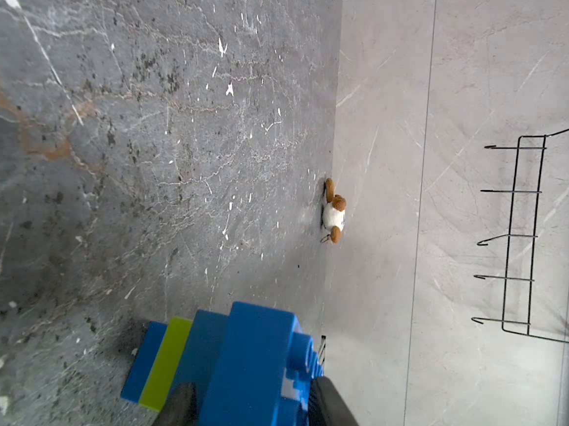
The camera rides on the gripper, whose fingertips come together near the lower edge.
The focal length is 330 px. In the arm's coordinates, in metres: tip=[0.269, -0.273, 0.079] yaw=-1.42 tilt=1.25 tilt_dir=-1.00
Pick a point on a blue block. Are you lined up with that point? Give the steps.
Blue block: at (144, 361)
Going straight down, the gripper lands at: (253, 402)
Gap right in the image ≈ 0.028 m (measured parallel to the ground, though from here the point appears left of the landing spot)
Gap up in the image ≈ -0.011 m (measured parallel to the ground, though from here the point appears above the landing spot)
Image right, in the arm's axes = (cos(yaw), sin(yaw)) = (cos(-1.42), sin(-1.42)) = (0.150, -0.989)
Image up, in the arm's axes = (-sin(yaw), cos(yaw)) = (0.989, 0.150)
Move = gap right × image right + gap up × image up = 0.028 × (0.150, -0.989) + (-0.011) × (0.989, 0.150) = (-0.007, -0.029) m
Target = tip + move = (0.269, -0.273) + (-0.007, -0.029) = (0.262, -0.302) m
Length of the move = √((-0.007)² + (-0.029)²) = 0.030 m
Lined up (within 0.02 m)? 0.030 ≥ 0.02, so no
